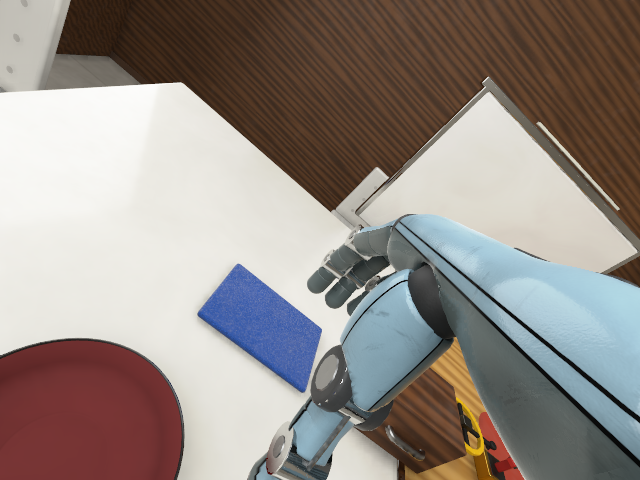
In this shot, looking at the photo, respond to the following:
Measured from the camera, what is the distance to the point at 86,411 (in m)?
0.401

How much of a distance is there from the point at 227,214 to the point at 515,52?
6.713 ft

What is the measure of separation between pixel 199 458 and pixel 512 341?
0.527 m

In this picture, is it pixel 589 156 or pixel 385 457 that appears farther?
pixel 589 156

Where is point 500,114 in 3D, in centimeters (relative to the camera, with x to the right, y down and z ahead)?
(65.5, -45.5, 118.0)

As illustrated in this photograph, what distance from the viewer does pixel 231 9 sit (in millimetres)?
2109

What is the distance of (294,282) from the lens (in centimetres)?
85.3

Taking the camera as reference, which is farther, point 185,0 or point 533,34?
point 185,0

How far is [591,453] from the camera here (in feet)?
0.154

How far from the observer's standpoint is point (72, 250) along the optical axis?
526 millimetres

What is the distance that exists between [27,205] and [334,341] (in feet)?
2.153

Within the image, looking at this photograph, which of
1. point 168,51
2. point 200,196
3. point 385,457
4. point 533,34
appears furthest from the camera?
point 168,51

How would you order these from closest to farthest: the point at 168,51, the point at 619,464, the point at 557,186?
the point at 619,464
the point at 557,186
the point at 168,51

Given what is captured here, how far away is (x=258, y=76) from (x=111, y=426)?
2.313 m

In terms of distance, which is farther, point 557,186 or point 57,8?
point 557,186

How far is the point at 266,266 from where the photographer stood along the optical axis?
82.0 cm

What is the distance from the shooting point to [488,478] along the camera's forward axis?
80.7cm

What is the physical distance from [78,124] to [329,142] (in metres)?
1.823

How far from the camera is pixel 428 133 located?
221.6cm

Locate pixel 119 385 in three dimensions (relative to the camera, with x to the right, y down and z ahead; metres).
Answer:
(-0.265, 0.192, 0.430)

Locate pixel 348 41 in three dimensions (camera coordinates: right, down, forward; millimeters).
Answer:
(181, -1259, 2063)

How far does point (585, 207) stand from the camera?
1267 millimetres

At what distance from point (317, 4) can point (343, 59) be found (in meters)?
0.343
